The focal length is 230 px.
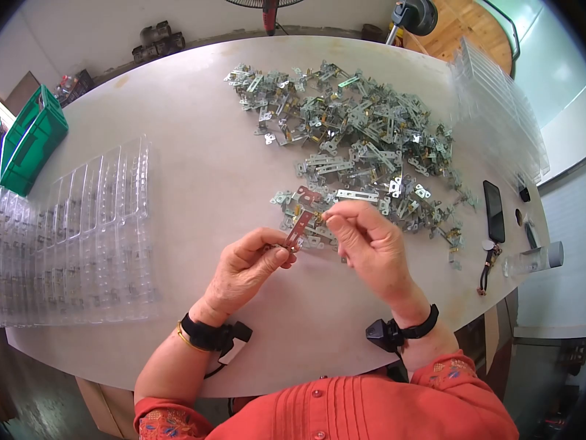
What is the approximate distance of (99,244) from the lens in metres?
0.304

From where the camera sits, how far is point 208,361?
27.7 cm

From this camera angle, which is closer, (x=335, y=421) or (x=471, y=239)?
(x=335, y=421)

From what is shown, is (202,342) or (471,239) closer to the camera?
(202,342)

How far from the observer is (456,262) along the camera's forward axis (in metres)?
0.368

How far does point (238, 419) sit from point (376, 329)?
0.742 ft

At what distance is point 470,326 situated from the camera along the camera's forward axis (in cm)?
70.5

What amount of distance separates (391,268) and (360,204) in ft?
0.262

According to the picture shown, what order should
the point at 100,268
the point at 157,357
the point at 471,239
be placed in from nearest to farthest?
1. the point at 157,357
2. the point at 100,268
3. the point at 471,239

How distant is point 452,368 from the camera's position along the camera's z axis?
0.213 meters

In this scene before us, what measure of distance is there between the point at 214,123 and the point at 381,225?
1.287ft

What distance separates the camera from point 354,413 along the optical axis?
0.176m

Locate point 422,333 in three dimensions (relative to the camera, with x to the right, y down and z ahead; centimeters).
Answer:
(18.7, 15.9, 25.5)

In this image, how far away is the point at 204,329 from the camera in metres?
0.261

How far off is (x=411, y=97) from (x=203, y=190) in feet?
1.868

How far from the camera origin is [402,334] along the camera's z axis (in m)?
0.266

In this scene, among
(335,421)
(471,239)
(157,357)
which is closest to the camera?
(335,421)

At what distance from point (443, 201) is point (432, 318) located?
0.918ft

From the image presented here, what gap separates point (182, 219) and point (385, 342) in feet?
1.291

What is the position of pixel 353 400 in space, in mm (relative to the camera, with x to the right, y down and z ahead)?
(73, 208, 194)

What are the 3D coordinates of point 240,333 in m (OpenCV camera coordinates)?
(-0.076, 0.164, 0.293)

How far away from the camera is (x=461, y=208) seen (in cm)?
42.8

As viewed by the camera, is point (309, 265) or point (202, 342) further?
point (309, 265)
